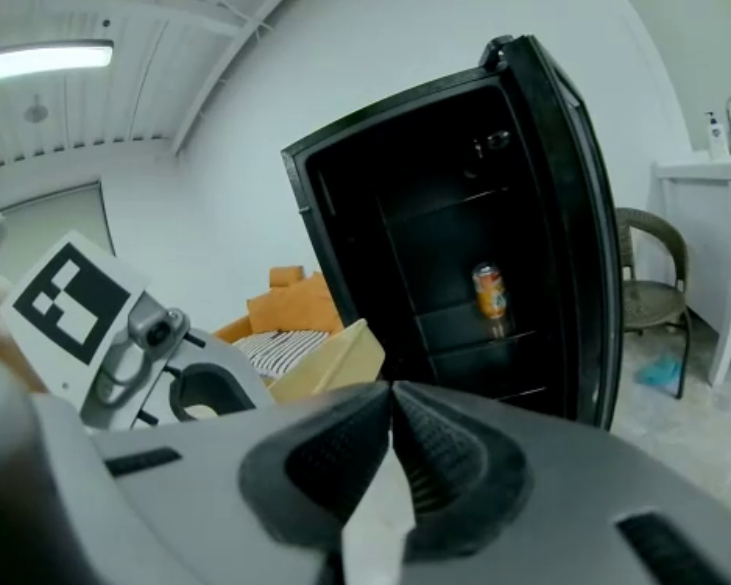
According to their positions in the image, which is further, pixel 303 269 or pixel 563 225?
pixel 303 269

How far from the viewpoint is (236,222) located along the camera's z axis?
206.5cm

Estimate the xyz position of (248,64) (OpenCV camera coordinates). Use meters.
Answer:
(-1.092, -1.955, 1.425)

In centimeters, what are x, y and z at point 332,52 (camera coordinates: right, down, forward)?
(-25.0, -152.8, 107.1)

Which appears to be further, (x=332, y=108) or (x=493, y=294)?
(x=332, y=108)

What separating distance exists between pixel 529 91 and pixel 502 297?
403 millimetres

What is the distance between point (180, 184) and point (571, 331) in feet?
12.104

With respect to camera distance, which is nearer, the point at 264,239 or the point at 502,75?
the point at 502,75

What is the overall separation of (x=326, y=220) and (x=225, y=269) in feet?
8.252

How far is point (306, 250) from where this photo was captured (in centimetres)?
172.8

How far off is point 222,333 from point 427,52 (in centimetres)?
256.4

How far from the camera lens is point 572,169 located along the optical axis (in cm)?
19.1

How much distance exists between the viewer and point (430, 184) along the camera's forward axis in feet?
1.795

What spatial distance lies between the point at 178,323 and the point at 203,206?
9.623 feet

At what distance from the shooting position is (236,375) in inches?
6.26

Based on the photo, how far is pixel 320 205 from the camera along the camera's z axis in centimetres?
35.8

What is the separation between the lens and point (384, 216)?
2.072 ft

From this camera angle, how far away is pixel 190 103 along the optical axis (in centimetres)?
173.0

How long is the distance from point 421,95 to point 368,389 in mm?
353

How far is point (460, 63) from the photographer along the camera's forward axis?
2.384ft

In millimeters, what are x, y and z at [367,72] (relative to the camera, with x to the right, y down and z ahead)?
(-17, -1246, 1014)

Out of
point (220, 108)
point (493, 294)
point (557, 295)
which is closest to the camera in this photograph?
point (557, 295)

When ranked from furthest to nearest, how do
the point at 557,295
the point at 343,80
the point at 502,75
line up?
the point at 343,80 > the point at 557,295 > the point at 502,75
